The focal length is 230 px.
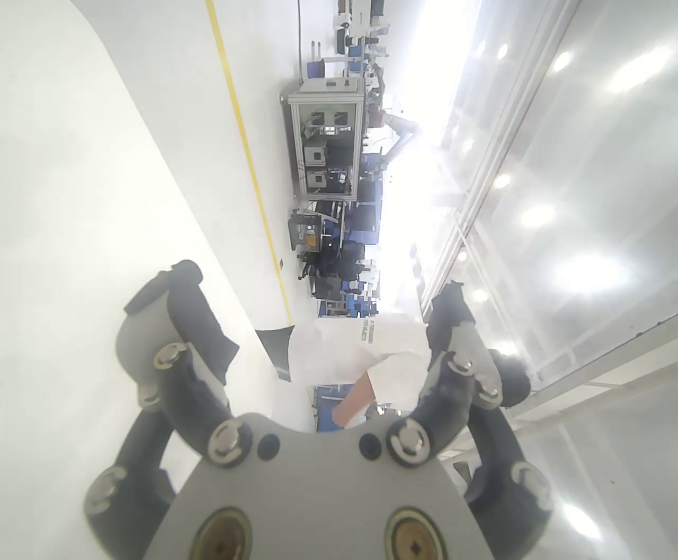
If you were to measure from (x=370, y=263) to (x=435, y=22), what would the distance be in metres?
4.379

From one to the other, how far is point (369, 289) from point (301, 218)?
2.895 m

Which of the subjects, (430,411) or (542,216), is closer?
(430,411)

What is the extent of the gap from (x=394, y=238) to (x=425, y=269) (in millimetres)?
1296

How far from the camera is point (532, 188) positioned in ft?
13.023

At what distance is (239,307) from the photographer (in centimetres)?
55.6

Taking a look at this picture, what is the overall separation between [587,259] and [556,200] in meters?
0.995

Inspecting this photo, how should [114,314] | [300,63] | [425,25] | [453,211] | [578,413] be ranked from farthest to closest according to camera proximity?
[453,211] > [425,25] > [578,413] > [300,63] > [114,314]

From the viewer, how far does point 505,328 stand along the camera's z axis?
4.506m

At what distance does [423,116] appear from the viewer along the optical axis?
4946 mm

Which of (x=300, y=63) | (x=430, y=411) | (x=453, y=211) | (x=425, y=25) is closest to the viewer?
(x=430, y=411)

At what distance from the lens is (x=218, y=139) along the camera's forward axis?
4.943 feet

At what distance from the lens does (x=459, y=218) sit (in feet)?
17.877

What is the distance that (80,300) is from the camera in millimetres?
227

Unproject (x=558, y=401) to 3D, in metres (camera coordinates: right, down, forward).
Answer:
(3.615, 1.922, 3.675)

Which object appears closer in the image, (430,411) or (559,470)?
(430,411)

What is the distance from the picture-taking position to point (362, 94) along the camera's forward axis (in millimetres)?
2487

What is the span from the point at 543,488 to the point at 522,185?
219.50 inches

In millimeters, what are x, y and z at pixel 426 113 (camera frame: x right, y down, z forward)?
(2104, -3430, 4945)

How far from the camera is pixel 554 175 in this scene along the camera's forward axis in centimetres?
361.2

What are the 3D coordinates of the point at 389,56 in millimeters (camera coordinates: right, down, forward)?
(1156, -4061, 4341)

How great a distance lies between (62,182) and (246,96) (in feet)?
6.871
